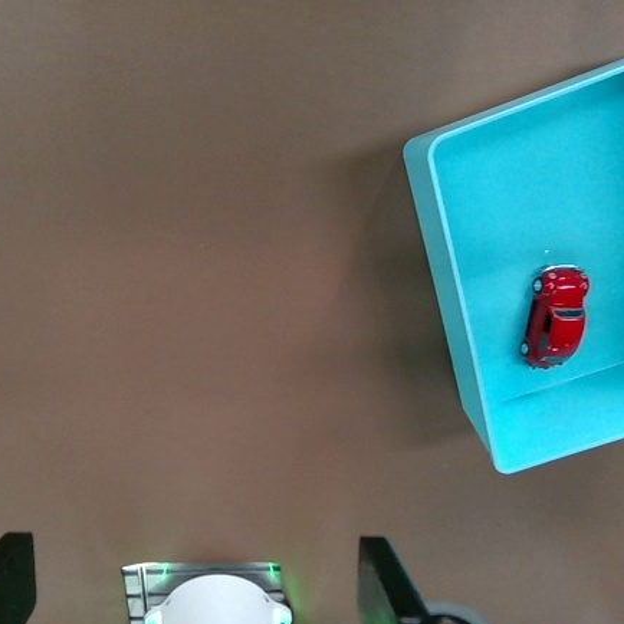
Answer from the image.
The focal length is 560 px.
1. The toy — how long is it, in cm? Roughly is fine.
10 cm
2. How far is the box from where the picture was taken, in cm? Roughly is fine.
49 cm
3. Depth reading at the toy, in cm? Roughly is fine.
54 cm
